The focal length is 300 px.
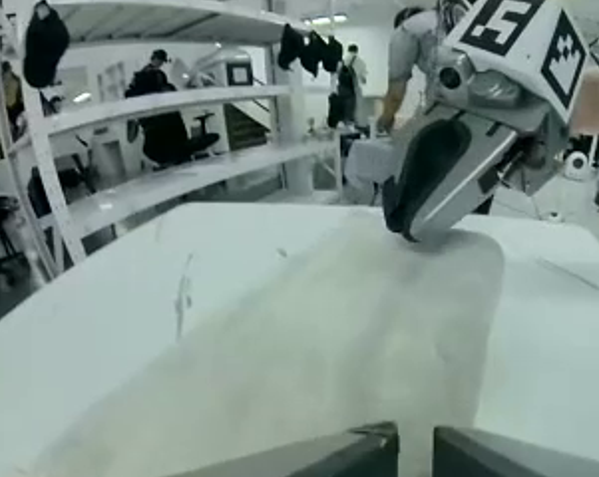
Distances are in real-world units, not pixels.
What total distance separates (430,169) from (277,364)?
0.615 ft

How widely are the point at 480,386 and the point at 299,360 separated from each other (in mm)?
115

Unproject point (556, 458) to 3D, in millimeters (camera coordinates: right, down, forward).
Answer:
(62, 58, 45)

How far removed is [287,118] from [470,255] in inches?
102.75

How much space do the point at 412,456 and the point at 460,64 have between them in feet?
0.811

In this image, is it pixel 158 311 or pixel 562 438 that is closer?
pixel 562 438

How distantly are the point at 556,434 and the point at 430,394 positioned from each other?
72 mm

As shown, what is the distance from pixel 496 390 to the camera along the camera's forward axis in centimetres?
12.8

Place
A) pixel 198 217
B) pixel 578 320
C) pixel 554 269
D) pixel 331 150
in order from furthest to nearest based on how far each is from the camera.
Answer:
pixel 331 150 > pixel 198 217 > pixel 554 269 > pixel 578 320

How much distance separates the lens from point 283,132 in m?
2.702

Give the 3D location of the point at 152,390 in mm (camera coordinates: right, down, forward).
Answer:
(-105, 96, 192)

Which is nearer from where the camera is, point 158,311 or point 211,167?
point 158,311

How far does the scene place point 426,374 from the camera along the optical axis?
0.150m

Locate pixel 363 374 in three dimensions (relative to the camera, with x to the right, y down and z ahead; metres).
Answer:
(0.034, 0.080, 0.163)

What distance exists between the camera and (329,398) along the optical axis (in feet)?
0.503

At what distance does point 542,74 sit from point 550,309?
17.4cm

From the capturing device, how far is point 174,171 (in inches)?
69.73

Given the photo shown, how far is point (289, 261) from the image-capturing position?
12.77 inches

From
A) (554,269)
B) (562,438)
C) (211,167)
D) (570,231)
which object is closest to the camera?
(562,438)

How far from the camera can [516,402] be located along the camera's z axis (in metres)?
0.117

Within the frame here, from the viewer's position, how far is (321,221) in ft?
1.371

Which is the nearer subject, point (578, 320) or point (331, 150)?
point (578, 320)

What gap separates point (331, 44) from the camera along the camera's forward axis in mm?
2001
